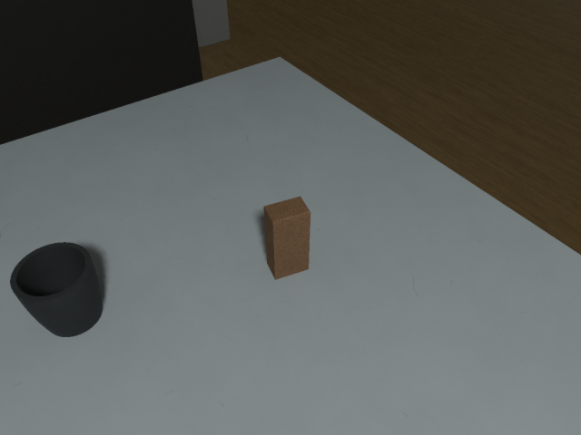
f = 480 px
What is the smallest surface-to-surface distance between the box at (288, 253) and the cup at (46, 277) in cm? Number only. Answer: 11
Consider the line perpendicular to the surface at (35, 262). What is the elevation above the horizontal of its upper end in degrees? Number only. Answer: 1
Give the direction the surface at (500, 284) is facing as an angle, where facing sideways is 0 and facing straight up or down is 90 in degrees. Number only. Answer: 90
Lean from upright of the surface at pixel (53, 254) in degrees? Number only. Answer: 1
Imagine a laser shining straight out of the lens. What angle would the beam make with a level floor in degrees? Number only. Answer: 44
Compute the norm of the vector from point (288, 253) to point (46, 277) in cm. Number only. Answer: 16
